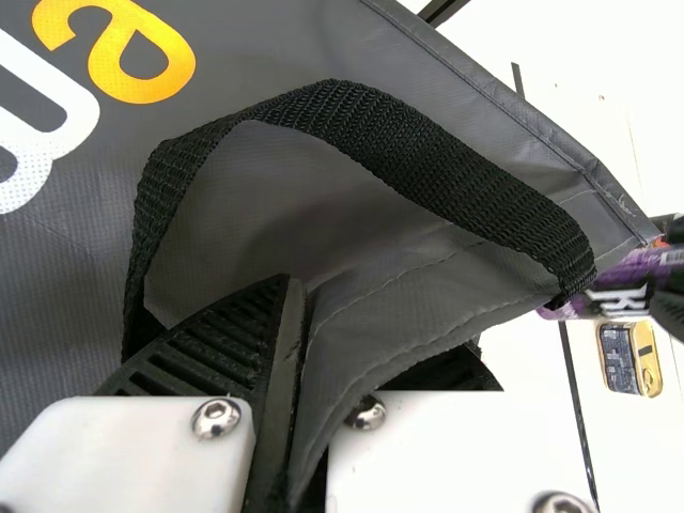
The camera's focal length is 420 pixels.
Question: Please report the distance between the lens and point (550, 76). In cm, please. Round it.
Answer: about 60 cm

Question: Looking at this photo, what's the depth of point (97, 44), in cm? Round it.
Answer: about 18 cm

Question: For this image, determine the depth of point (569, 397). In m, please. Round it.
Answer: about 0.51 m

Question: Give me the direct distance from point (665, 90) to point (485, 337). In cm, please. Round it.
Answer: about 56 cm

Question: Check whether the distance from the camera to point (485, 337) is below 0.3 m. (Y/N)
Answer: N

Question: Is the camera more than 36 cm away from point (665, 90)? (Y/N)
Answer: Y

